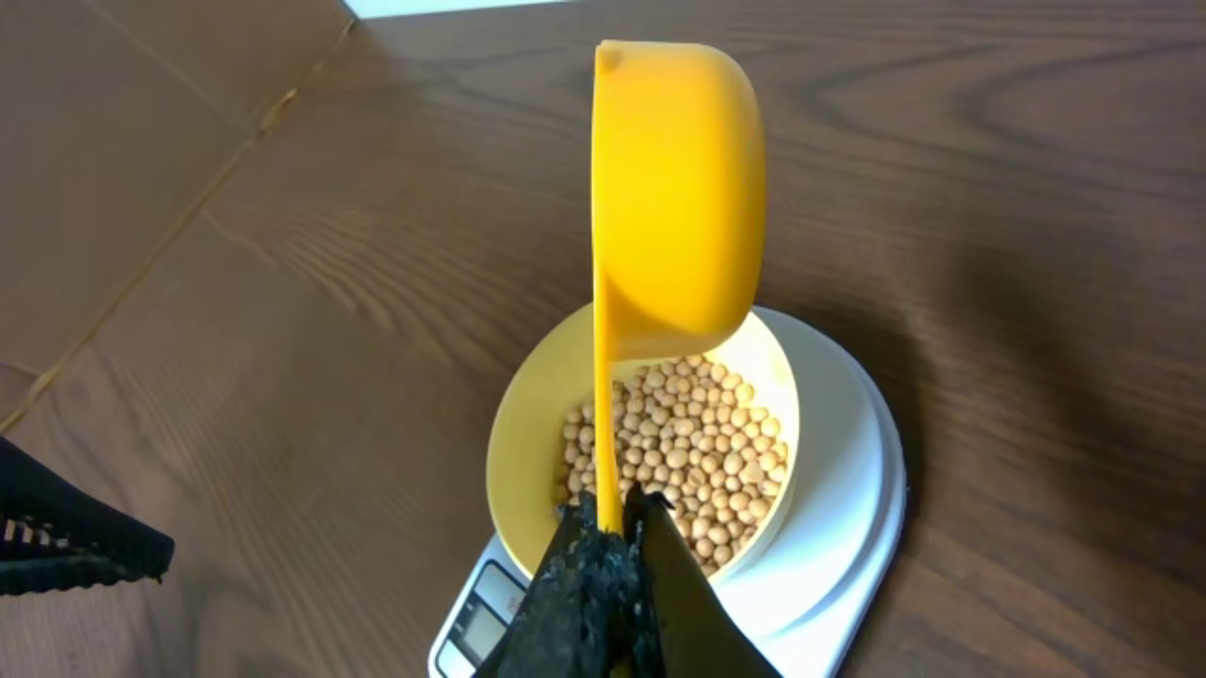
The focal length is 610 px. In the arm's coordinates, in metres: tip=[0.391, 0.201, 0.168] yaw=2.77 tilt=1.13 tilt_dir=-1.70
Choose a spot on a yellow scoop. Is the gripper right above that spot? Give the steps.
Yellow scoop: at (681, 189)
Where the gripper would land: below the picture
Offset right in the picture ≈ 0.026 m
Offset up in the picture ≈ 0.050 m
Picture right, in the arm's axes = (cos(yaw), sin(yaw)) = (cos(2.77), sin(2.77)) = (-0.932, 0.363)
Picture up, in the arm's axes = (-sin(yaw), cos(yaw)) = (-0.363, -0.932)
Move = offset right × picture right + offset up × picture up = 0.026 × (-0.932, 0.363) + 0.050 × (-0.363, -0.932) = (-0.042, -0.037) m
Goal = tip + move = (0.391, 0.201) + (-0.042, -0.037) = (0.349, 0.164) m
Distance to move = √((-0.042)² + (-0.037)²) = 0.056 m
Lined up (within 0.02 m)? 0.056 ≥ 0.02, so no
